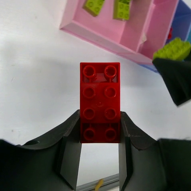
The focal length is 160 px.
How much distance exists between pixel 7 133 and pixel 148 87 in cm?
37.5

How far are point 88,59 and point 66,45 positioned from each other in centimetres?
5.5

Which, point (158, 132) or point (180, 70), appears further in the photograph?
point (158, 132)

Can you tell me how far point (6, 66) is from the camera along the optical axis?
282 mm

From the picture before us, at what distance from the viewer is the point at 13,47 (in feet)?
0.924

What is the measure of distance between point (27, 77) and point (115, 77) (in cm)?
22.6

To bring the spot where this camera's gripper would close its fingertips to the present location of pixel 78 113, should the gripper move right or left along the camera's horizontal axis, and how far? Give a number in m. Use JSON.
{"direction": "left", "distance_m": 0.018}

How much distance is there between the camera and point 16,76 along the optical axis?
0.960 feet

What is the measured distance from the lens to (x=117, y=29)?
0.370m

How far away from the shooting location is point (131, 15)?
1.187 feet

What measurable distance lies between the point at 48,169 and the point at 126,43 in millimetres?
342

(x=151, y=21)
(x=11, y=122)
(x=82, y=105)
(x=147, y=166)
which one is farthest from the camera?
(x=151, y=21)

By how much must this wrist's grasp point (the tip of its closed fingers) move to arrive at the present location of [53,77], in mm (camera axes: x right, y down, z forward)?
(-89, -54, 175)

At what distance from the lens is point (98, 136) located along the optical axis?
0.406ft

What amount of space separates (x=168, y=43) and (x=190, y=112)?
0.471 metres

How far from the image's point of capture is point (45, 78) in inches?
12.49

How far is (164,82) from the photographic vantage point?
0.232 metres

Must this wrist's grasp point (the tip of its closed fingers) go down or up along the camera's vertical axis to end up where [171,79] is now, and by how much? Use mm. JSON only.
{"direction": "up", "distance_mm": 42}

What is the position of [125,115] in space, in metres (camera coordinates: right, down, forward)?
(0.025, 0.016, 0.128)

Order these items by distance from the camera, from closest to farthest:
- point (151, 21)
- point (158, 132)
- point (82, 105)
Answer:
point (82, 105) → point (151, 21) → point (158, 132)

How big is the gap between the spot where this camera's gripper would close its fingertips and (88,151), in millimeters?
285

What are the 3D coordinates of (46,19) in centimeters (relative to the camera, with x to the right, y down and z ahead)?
(-9.1, -14.2, 29.7)

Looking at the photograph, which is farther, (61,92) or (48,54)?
(61,92)

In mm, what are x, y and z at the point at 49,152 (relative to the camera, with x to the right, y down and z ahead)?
(-18, 23, 63)

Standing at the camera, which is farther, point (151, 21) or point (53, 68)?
point (151, 21)

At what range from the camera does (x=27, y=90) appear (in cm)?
30.7

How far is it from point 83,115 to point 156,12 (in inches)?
15.79
